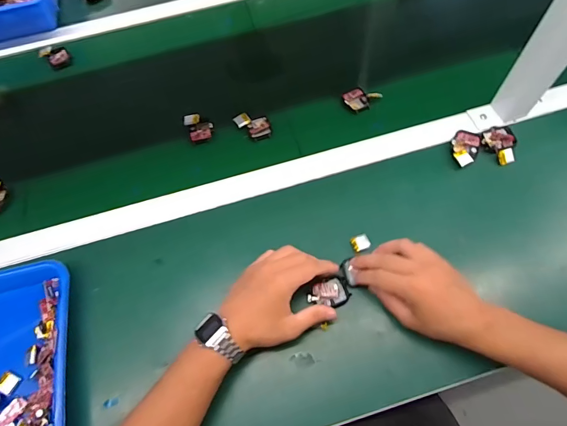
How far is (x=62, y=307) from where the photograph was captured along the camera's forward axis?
430mm

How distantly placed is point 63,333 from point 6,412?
0.095 m

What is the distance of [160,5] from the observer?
2.434ft

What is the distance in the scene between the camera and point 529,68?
45.5cm

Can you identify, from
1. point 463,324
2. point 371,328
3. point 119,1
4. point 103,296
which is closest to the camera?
point 463,324

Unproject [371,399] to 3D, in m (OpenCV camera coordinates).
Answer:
(0.097, 0.204, 0.386)

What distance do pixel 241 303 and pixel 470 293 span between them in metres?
0.243

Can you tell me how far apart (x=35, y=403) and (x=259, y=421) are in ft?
0.816

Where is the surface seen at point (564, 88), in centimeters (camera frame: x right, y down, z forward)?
(91.1, -40.4, 112.4)

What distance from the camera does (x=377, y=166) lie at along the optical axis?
50.6 centimetres

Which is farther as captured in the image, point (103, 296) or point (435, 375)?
point (103, 296)

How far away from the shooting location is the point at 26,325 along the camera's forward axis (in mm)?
430

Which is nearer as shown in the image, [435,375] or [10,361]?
[435,375]

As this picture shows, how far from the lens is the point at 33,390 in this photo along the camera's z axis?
41.1 centimetres

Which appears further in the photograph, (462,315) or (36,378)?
(36,378)

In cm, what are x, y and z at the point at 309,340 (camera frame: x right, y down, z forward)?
(3.1, 14.9, 41.7)

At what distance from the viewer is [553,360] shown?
1.119 ft

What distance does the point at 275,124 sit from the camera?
554mm

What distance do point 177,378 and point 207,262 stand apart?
159mm

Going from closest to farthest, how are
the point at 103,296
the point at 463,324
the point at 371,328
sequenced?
the point at 463,324, the point at 371,328, the point at 103,296

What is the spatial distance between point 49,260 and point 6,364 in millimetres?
123

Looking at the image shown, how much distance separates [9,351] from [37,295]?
0.229 ft

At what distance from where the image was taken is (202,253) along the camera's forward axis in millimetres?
480
